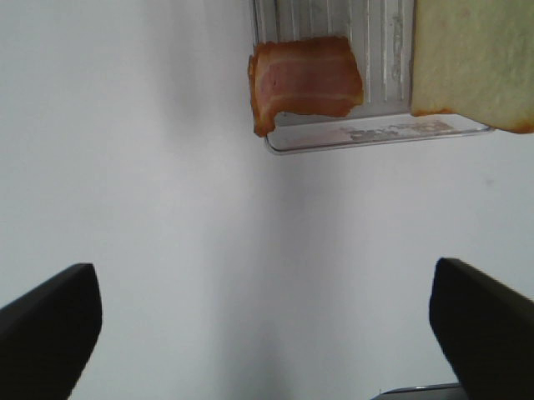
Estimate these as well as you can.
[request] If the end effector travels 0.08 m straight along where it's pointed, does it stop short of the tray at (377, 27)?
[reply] Yep.
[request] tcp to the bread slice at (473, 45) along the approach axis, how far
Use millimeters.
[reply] About 118 mm.
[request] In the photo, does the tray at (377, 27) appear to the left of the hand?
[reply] Nope.
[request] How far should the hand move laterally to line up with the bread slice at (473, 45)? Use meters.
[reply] 0.11 m right.
